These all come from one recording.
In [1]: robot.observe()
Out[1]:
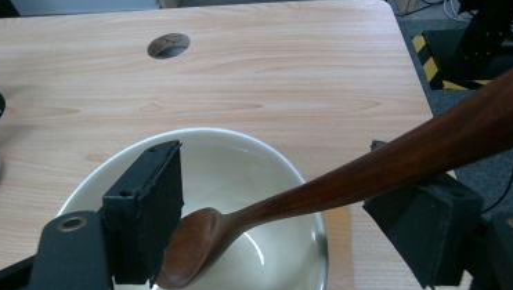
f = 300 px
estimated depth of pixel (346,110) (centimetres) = 24.9
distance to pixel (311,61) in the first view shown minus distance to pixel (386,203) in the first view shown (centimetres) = 20.7
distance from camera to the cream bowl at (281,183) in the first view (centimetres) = 14.8
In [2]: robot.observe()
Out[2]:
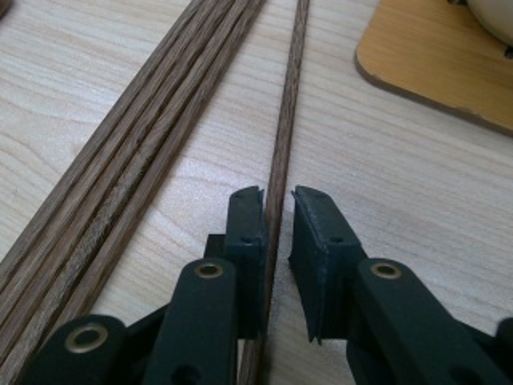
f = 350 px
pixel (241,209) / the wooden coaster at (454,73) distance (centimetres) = 10.2
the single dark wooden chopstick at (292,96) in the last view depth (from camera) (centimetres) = 13.2
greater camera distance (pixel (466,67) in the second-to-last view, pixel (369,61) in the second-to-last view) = pixel (466,67) in the second-to-last view
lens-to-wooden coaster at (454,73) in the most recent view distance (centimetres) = 13.1
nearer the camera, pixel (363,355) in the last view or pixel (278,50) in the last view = pixel (363,355) in the last view
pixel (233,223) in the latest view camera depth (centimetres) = 8.0
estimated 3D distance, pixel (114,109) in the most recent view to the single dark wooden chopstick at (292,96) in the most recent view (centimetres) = 6.7
